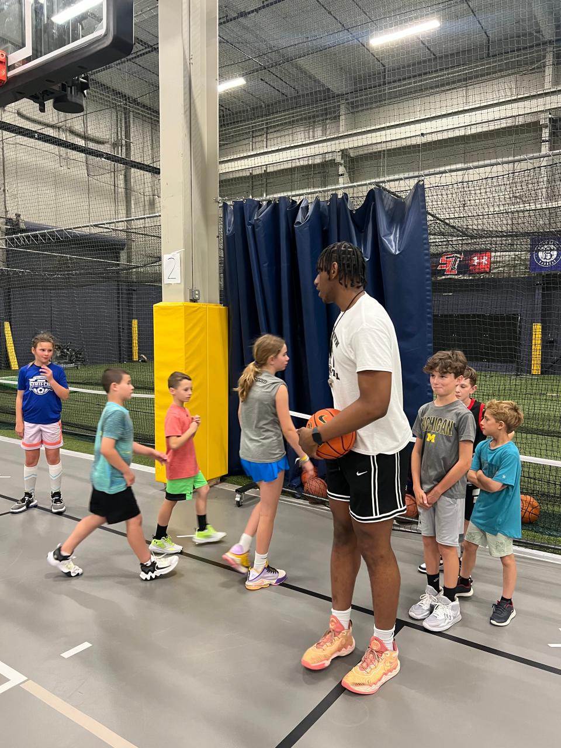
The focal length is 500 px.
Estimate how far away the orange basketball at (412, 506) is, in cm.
356.2
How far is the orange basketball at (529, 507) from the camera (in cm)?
358.2
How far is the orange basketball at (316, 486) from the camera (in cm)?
400.4
